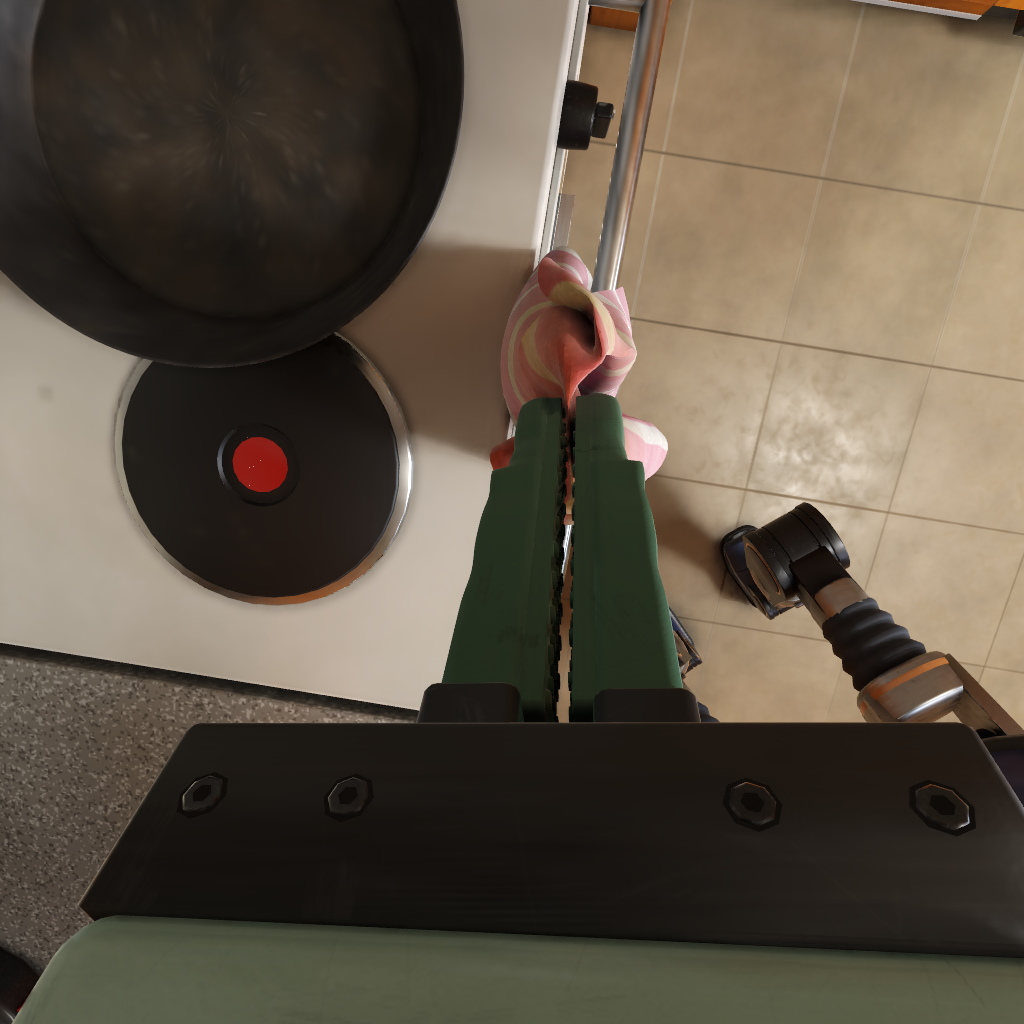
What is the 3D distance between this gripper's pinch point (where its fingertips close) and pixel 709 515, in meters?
1.227

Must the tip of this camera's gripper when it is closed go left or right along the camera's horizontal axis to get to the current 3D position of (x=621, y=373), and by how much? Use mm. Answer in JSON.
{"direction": "right", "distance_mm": 22}

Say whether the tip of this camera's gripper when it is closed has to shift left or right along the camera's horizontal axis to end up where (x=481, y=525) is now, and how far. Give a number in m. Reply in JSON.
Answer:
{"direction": "left", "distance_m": 0.021}

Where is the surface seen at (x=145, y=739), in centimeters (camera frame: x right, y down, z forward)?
(-26.8, 16.7, 45.2)

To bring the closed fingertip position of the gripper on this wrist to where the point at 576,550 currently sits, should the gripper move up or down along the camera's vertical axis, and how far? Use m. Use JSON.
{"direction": "down", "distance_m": 0.030}

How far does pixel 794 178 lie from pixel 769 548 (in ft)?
2.523

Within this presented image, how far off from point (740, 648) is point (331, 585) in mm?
1188

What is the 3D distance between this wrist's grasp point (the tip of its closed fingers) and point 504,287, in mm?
237

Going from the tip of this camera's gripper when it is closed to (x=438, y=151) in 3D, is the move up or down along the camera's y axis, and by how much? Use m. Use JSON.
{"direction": "up", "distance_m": 0.164}

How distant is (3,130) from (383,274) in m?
0.227

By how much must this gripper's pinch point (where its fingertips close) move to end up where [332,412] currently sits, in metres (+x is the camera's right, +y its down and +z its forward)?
(-0.128, -0.039, 0.219)

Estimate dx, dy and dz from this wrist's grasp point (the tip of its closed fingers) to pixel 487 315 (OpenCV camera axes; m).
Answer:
(-0.031, -0.097, 0.211)

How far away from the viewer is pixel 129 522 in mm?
414

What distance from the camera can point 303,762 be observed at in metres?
0.063

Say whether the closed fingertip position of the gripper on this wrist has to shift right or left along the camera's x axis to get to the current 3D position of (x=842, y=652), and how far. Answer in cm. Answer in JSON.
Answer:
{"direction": "right", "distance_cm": 41.8}

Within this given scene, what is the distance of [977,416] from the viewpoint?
1.258 m

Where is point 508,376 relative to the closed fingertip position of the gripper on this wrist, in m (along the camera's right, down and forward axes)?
(-0.017, -0.037, 0.108)

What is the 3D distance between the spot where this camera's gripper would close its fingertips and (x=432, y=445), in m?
0.240

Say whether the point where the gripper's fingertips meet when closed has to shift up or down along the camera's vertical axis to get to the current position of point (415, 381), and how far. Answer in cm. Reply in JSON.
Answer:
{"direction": "up", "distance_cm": 5.8}

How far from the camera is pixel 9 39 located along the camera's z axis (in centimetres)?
33.4
